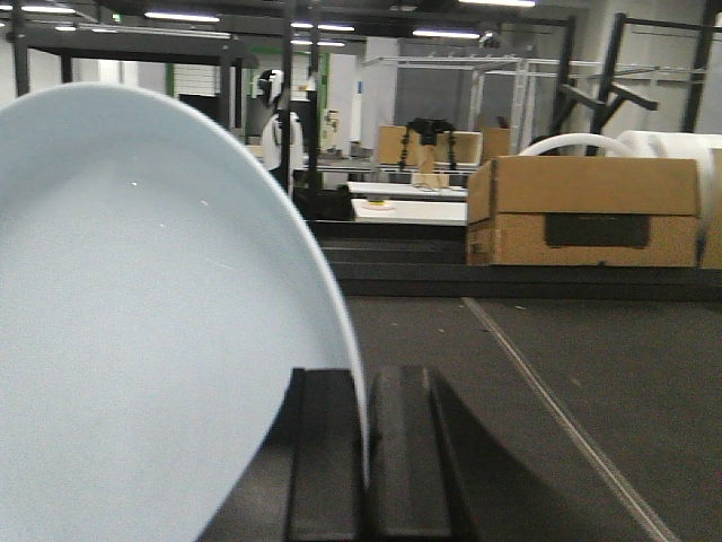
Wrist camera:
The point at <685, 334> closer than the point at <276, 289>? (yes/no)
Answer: No.
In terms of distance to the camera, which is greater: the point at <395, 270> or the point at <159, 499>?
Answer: The point at <395, 270>.
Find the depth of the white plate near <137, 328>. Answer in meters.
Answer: 0.165m.
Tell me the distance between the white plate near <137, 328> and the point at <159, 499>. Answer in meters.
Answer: 0.049m.
